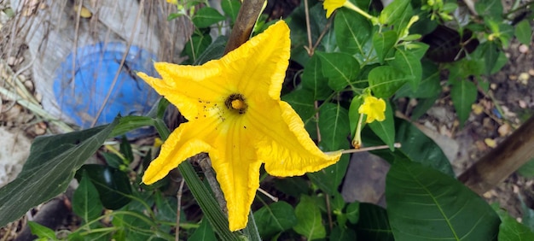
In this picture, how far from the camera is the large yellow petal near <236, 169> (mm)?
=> Close to 527 mm.
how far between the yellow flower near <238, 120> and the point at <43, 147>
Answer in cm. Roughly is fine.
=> Somewhere around 20 cm.
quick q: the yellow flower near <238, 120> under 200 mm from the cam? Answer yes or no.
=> no
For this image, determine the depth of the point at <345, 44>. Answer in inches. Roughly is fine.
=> 25 in.
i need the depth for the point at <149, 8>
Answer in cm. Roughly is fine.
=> I'd say 77 cm.
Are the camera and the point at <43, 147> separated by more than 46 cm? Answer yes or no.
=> yes
